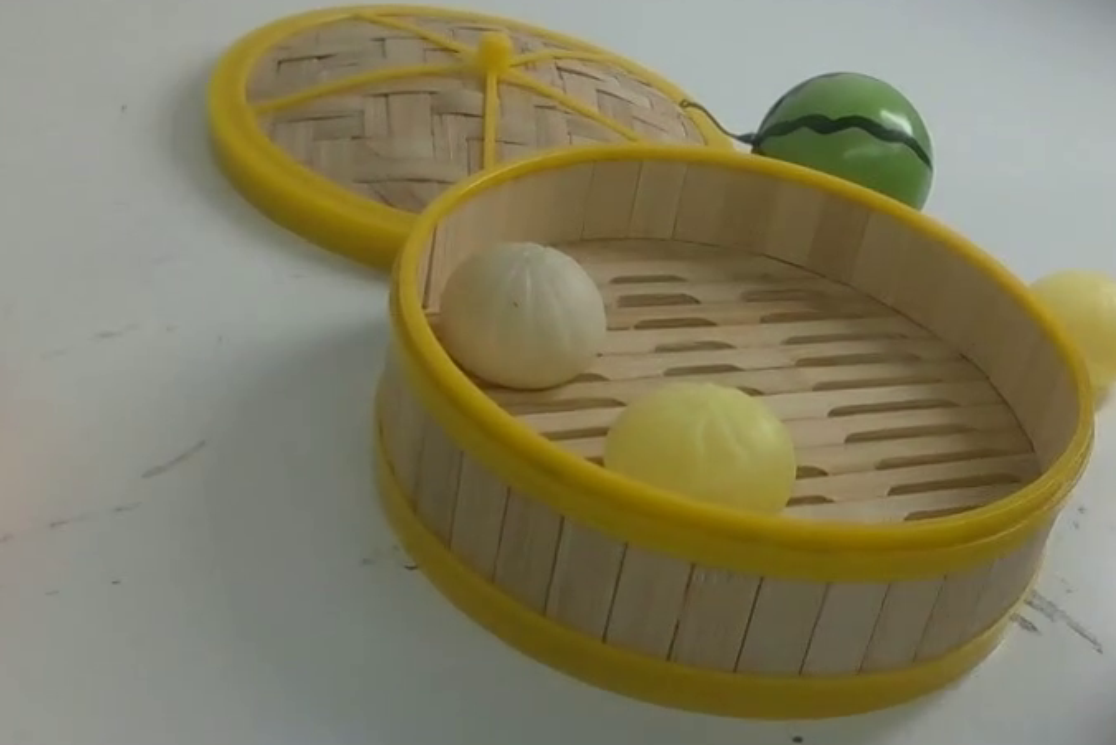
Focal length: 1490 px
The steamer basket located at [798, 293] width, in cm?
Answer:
about 19.0 cm
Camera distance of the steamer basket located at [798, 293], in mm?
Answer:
about 535 mm
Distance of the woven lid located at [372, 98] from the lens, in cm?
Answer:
about 57.8 cm
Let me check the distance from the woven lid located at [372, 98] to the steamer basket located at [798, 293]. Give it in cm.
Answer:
about 18.6 cm
